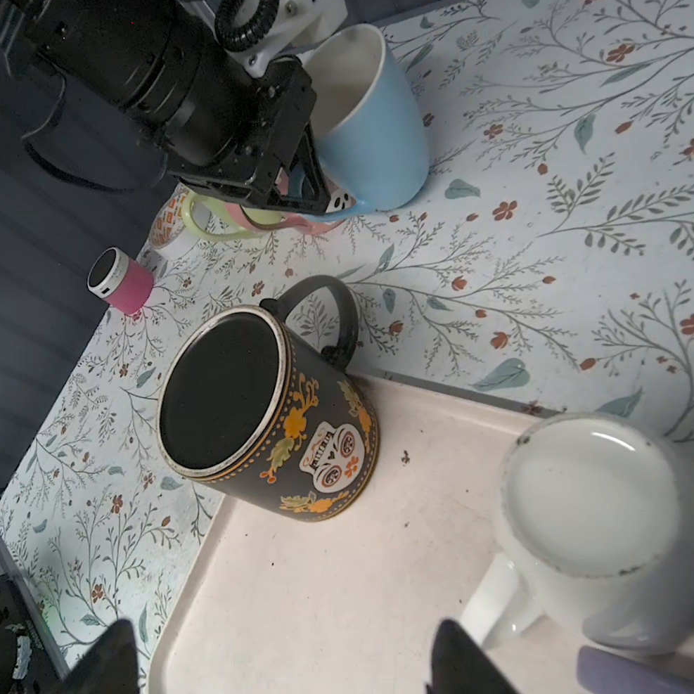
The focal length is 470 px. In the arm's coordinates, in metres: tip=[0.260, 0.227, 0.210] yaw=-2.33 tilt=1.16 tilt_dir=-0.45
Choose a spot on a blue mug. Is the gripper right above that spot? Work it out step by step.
Blue mug: pixel (367, 117)
Where the gripper would land: (513, 685)
Gap right in the image ≈ 0.013 m (measured parallel to the ground, though from here the point appears left of the landing spot)
Gap up in the image ≈ 0.295 m
Image right, in the arm's axes = (cos(yaw), sin(yaw)) = (cos(-2.33), sin(-2.33)) = (-0.688, -0.725)
Image up, in the arm's axes = (-sin(yaw), cos(yaw)) = (0.725, -0.688)
Move = gap right · image right + gap up · image up = 0.013 · (-0.688, -0.725) + 0.295 · (0.725, -0.688) = (0.205, -0.212) m
Goal = tip + move = (0.260, 0.227) + (0.205, -0.212) = (0.465, 0.015) m
Distance to move = √(0.205² + (-0.212)²) = 0.295 m
Lined up (within 0.02 m)? 0.295 ≥ 0.02, so no
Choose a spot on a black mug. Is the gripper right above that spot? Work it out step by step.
Black mug: pixel (268, 425)
Where the gripper would land: (513, 685)
Gap right in the image ≈ -0.066 m
Gap up in the image ≈ 0.104 m
Image right, in the arm's axes = (cos(yaw), sin(yaw)) = (cos(-2.33), sin(-2.33)) = (-0.688, -0.725)
Image up, in the arm's axes = (-sin(yaw), cos(yaw)) = (0.725, -0.688)
Move = gap right · image right + gap up · image up = -0.066 · (-0.688, -0.725) + 0.104 · (0.725, -0.688) = (0.121, -0.024) m
Goal = tip + move = (0.260, 0.227) + (0.121, -0.024) = (0.381, 0.203) m
Distance to move = √(0.121² + (-0.024)²) = 0.123 m
Lined up (within 0.02 m)? 0.123 ≥ 0.02, so no
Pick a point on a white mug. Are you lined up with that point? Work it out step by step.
White mug: pixel (611, 559)
Where the gripper would land: (513, 685)
Gap right in the image ≈ 0.059 m
Gap up in the image ≈ 0.025 m
Image right, in the arm's axes = (cos(yaw), sin(yaw)) = (cos(-2.33), sin(-2.33)) = (-0.688, -0.725)
Image up, in the arm's axes = (-sin(yaw), cos(yaw)) = (0.725, -0.688)
Move = gap right · image right + gap up · image up = 0.059 · (-0.688, -0.725) + 0.025 · (0.725, -0.688) = (-0.022, -0.060) m
Goal = tip + move = (0.260, 0.227) + (-0.022, -0.060) = (0.238, 0.167) m
Distance to move = √((-0.022)² + (-0.060)²) = 0.064 m
Lined up (within 0.02 m)? 0.064 ≥ 0.02, so no
